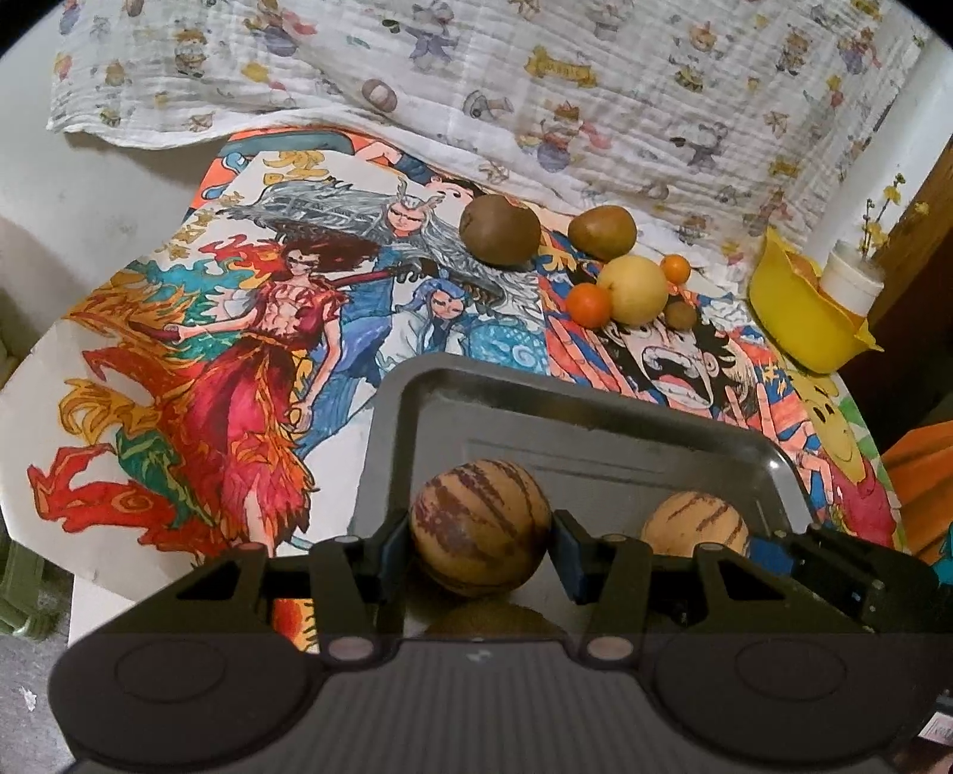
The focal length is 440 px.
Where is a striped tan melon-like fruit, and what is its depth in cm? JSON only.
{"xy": [480, 524], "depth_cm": 13.8}
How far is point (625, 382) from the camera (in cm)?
29.3
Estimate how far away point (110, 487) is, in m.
0.099
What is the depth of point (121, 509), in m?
0.099
